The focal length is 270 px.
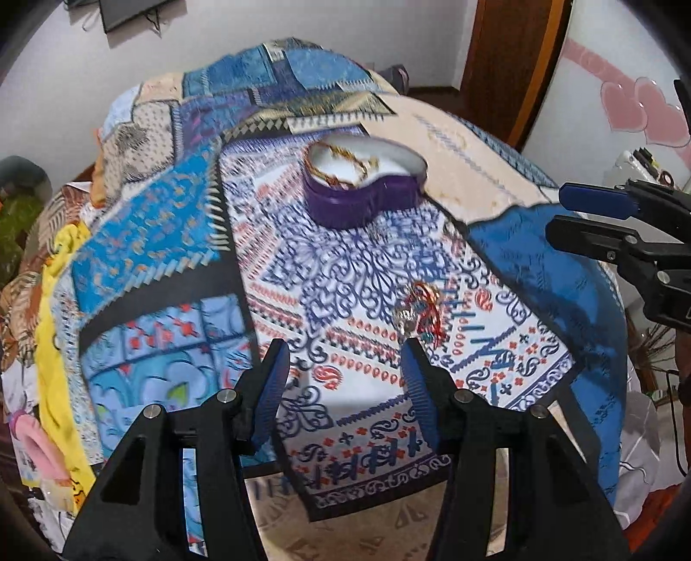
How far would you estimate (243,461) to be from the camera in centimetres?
11.5

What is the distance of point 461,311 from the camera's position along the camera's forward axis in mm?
153

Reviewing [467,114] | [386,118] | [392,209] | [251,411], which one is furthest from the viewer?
[467,114]

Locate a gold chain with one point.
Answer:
(341, 162)

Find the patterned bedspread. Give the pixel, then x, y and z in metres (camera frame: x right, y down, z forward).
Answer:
[172, 225], at (-0.160, -0.049, 0.204)

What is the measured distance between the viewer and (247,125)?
0.258 metres

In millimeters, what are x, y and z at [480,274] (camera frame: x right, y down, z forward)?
(93, -3, 167)

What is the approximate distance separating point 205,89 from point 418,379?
2.578 ft

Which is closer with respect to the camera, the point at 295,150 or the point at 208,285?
the point at 208,285

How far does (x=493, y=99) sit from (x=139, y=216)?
211.8cm

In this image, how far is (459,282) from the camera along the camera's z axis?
165 millimetres

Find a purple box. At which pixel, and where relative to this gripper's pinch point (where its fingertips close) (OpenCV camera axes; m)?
(364, 190), offset (0.013, -0.094, 0.043)

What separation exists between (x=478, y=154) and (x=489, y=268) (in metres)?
0.199

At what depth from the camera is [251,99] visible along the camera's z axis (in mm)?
489

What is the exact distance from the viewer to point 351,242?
188 millimetres

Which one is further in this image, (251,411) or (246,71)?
(246,71)

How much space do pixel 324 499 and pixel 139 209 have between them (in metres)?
0.302

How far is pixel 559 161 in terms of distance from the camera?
0.797 meters

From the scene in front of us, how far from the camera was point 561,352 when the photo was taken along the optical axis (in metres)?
0.113

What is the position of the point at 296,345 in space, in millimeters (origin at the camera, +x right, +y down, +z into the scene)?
(-30, 40, 155)
